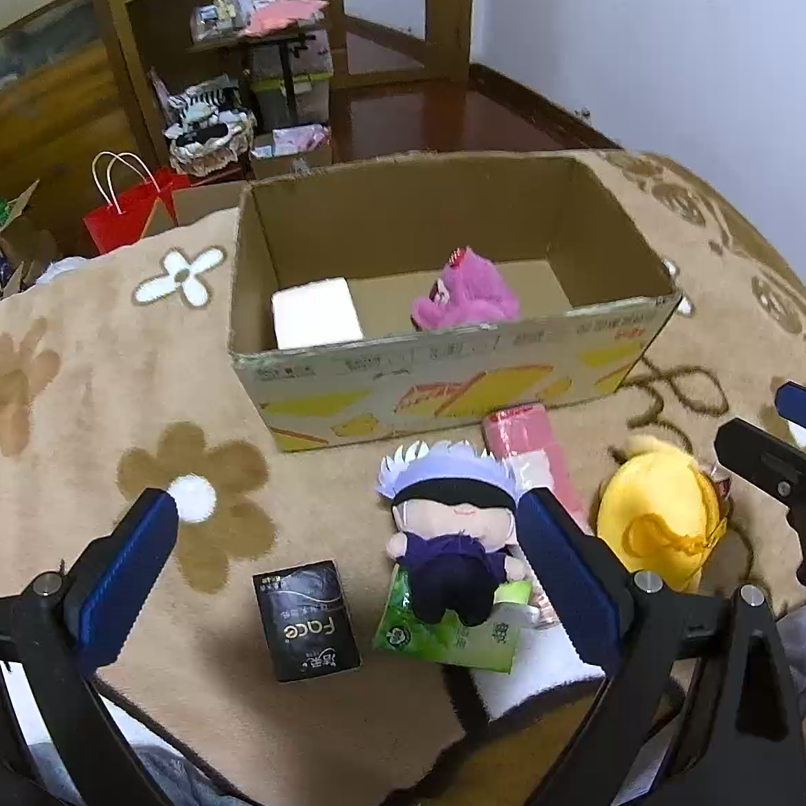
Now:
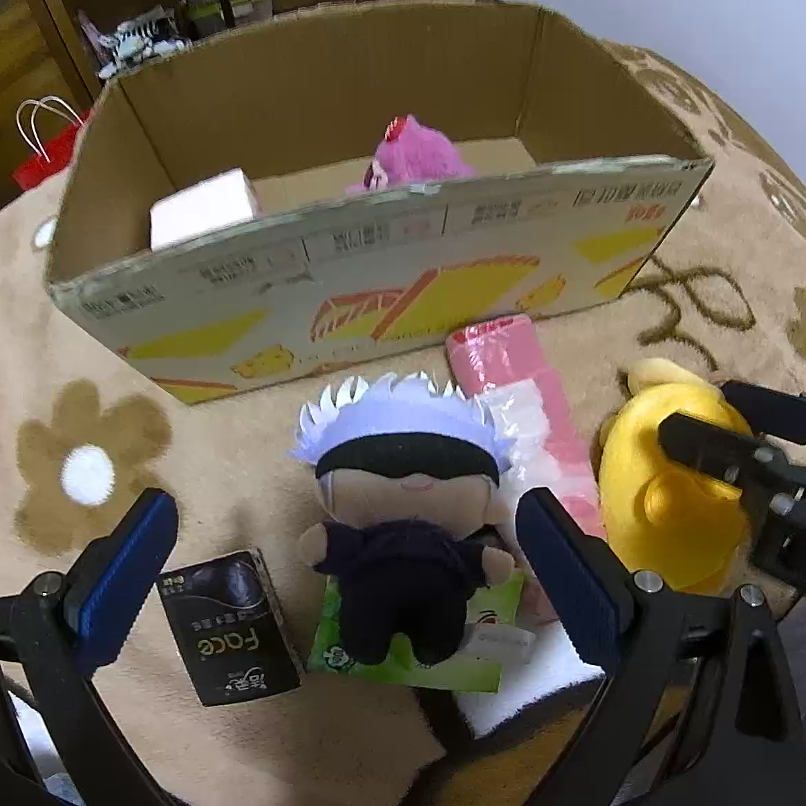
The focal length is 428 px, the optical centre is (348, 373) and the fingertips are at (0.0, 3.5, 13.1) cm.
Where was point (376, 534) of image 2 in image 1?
[437, 540]
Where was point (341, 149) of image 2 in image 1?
[412, 261]
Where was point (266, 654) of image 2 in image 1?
[338, 638]
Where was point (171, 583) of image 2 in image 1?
[268, 581]
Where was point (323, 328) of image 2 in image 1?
[404, 405]
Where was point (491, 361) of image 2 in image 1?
[515, 436]
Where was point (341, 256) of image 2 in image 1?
[431, 360]
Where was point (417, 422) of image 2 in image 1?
[466, 471]
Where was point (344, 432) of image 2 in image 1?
[414, 476]
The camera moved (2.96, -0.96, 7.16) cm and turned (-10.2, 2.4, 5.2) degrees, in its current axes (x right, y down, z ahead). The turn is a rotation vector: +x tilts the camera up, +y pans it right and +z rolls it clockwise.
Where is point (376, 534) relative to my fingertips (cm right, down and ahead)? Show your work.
Same point in image 1: (437, 540)
Lens distortion: too large to triangulate
Depth: about 12.2 cm
Right of the camera: about 0.9 cm
Down from the camera: about 4.8 cm
From the fingertips = (right, down, depth) - fingertips = (0.9, 4.8, 12.2) - (0.0, 3.5, 13.1) = (0.9, 1.3, -0.9) cm
Between the fingers? maybe
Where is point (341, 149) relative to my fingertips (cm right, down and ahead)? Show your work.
Same point in image 1: (412, 261)
Lens distortion: large, but it mostly cancels out here
With the camera's turn undone = (412, 261) rotated by (10.2, -2.4, -5.2) degrees = (383, 171)
Disparity in x = 383 - 341 = 42 px
Pixels from centre = 383 - 348 = 35 px
Depth = (focal length * move right - pixels from centre * move ahead) / disparity = (428 * 2.96 - 35 * 7.16) / 42 = (1266.88 - 250.6) / 42 = 1016.28 / 42 = 24.2 cm
Right of the camera: about -0.4 cm
Down from the camera: about -14.0 cm
From the fingertips = (right, down, depth) - fingertips = (-0.4, -14.0, 24.2) - (0.0, 3.5, 13.1) = (-0.4, -17.5, 11.1) cm
Between the fingers? no
